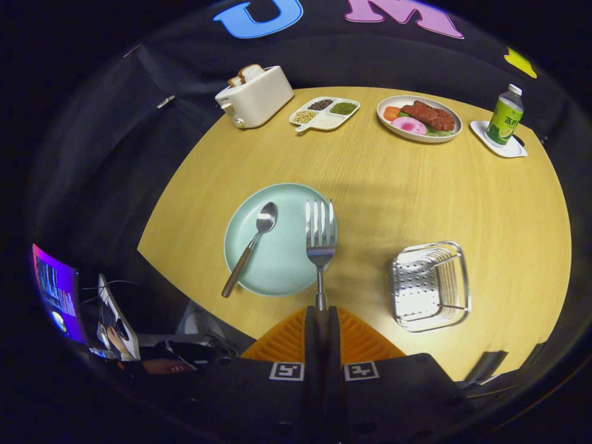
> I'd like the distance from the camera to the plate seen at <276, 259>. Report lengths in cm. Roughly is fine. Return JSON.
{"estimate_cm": 34}
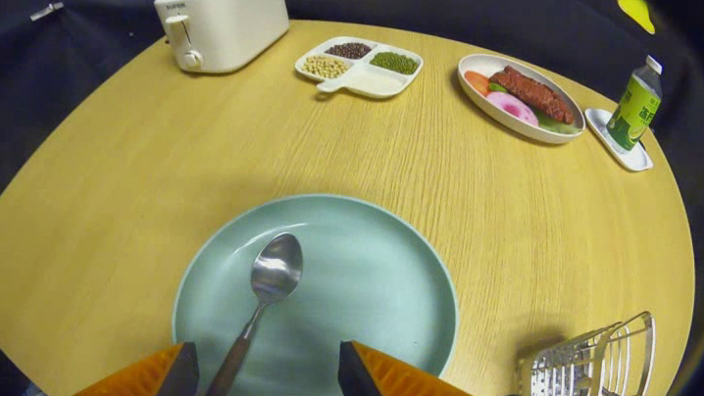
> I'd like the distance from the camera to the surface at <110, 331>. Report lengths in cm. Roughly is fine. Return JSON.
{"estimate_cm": 20}
